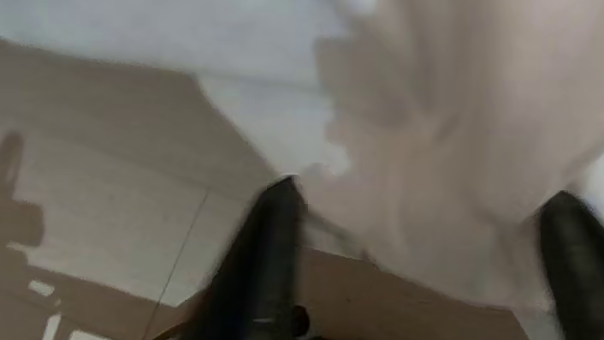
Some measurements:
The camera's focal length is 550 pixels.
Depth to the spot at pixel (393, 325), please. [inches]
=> 22.7
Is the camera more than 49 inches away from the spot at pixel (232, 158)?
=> No
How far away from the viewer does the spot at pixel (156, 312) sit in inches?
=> 25.2
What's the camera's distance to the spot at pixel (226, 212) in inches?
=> 25.9
